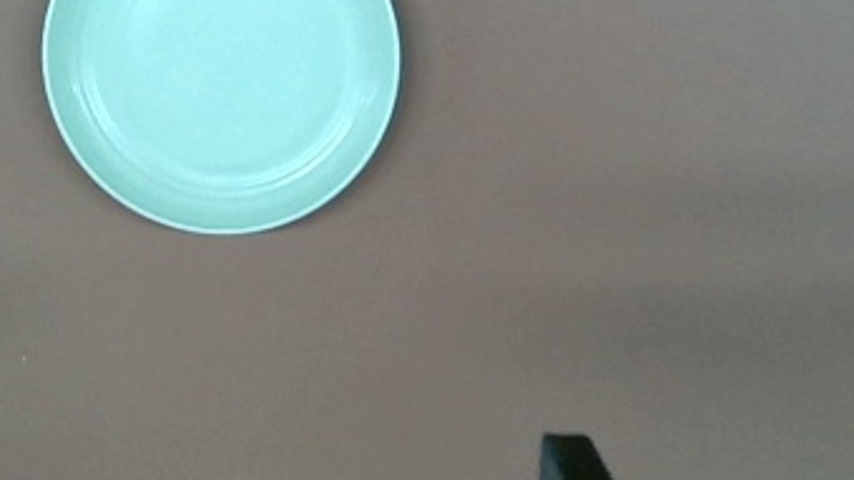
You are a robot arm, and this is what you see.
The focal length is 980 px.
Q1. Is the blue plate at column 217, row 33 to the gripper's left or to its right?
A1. Looks like left.

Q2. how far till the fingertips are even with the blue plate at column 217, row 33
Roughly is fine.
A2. Close to 0.40 m.

